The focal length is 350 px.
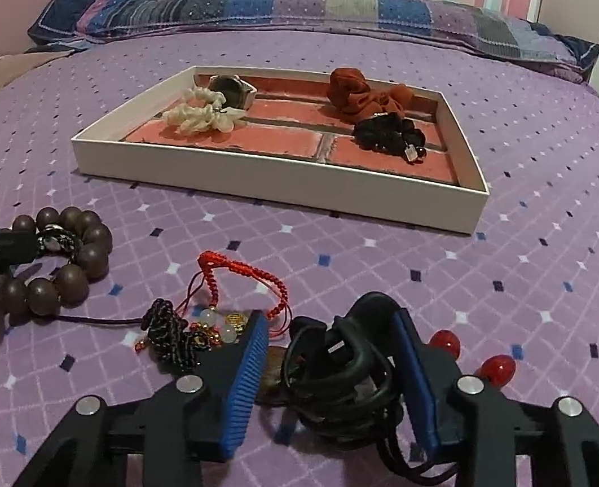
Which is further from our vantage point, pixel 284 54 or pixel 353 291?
pixel 284 54

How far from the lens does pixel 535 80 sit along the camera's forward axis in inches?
27.78

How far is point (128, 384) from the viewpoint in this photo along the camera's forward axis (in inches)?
5.15

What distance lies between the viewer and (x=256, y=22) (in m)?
0.918

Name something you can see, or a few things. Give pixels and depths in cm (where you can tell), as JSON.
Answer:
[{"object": "white tray", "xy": [270, 181], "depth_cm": 22.9}, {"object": "striped pillow", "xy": [270, 14], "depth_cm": 91.0}, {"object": "dark beaded charm", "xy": [171, 330], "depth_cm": 13.0}, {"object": "cream scrunchie", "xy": [202, 116], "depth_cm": 30.6}, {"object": "red cord bracelet", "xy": [242, 280]}]

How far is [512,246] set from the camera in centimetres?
21.0

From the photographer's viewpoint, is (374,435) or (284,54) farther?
(284,54)

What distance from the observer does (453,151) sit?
0.297 metres

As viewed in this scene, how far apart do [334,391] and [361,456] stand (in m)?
0.041

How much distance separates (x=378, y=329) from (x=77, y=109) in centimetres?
52.5

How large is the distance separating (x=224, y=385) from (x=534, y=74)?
1.146m

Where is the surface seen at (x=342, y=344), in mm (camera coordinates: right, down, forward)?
(14, 34, 112)

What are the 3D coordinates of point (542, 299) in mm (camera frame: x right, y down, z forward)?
(144, 35, 169)

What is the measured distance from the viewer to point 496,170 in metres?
0.294

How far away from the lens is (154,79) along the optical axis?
0.495 meters

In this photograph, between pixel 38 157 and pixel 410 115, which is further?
pixel 410 115

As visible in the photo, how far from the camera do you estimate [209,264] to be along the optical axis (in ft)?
0.512

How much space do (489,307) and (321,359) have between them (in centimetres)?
11.5
